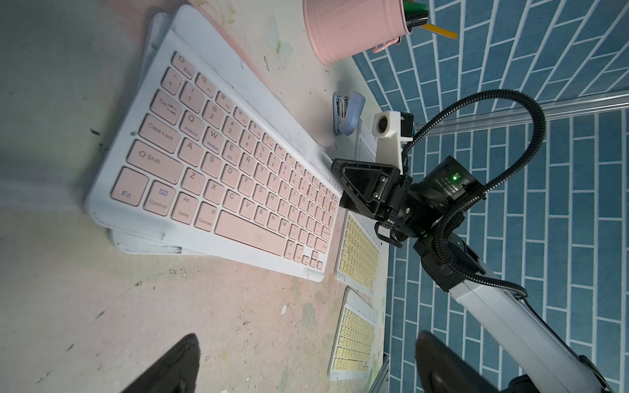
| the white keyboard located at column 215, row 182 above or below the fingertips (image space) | above |
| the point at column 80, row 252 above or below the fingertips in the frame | above |
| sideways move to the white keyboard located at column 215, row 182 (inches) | left 2.9 |
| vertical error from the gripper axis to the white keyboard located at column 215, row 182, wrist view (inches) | up 1.1 |
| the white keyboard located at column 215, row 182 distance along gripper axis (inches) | 4.0 |
